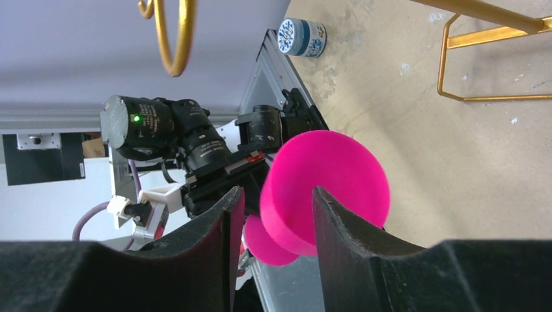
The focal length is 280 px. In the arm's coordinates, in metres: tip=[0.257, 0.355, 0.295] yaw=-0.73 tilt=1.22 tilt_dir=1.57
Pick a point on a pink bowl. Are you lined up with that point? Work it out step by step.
Pink bowl: pixel (321, 159)
Going straight down, the gripper lands at: (520, 159)
Error right in the image ≈ -0.025 m
Error up in the image ≈ 0.010 m
Image right, in the arm's axes = (cos(yaw), sin(yaw)) = (cos(-0.73), sin(-0.73)) = (0.745, -0.667)
Image up, in the arm's axes = (-sin(yaw), cos(yaw)) = (0.667, 0.745)
Move = error right × image right + error up × image up = -0.025 × (0.745, -0.667) + 0.010 × (0.667, 0.745) = (-0.012, 0.024) m
Target = tip + move = (0.257, 0.355) + (-0.012, 0.024) = (0.245, 0.379) m
Length of the move = √((-0.012)² + 0.024²) = 0.027 m
Lined up (within 0.02 m)? 0.027 ≥ 0.02, so no
